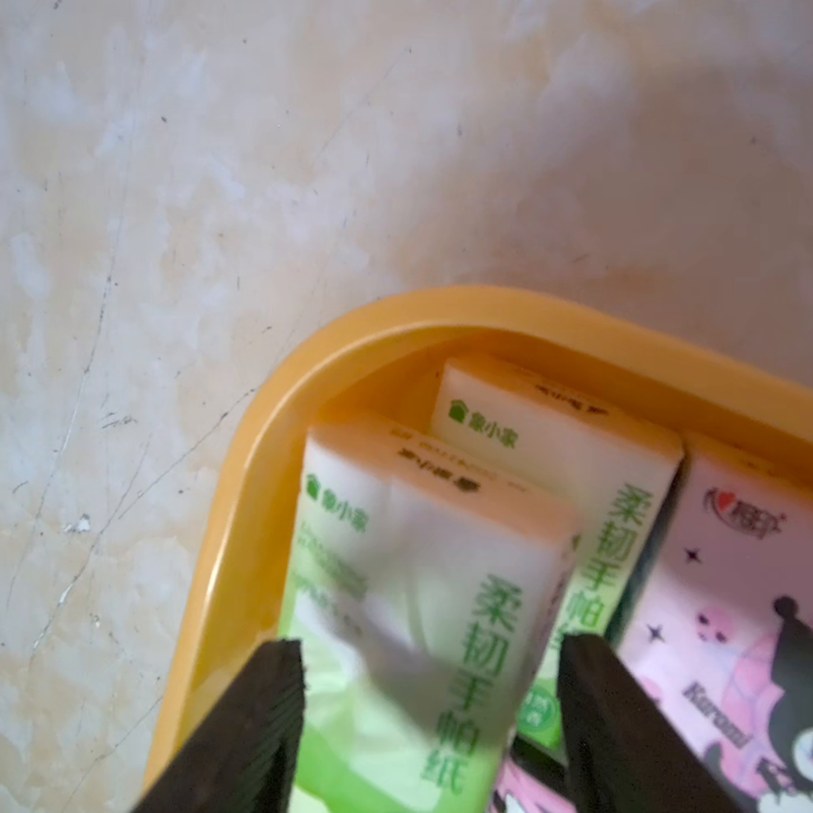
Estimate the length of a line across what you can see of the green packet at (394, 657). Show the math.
Real size ≈ 4.7 cm
Edge pixels: (277, 622), (520, 695)
Size in the image = √((520 - 277)² + (695 - 622)²) = 254 px
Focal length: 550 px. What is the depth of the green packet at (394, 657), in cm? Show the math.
Depth = focal length · real size / size in the image = 550 · 4.7 / 254 = 10.2 cm
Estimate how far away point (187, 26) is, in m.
0.173
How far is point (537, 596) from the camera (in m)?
0.089
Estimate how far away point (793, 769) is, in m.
0.106
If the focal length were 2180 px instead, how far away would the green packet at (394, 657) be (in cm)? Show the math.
Depth = focal length · real size / size in the image = 2180 · 4.7 / 254 = 40.3 cm
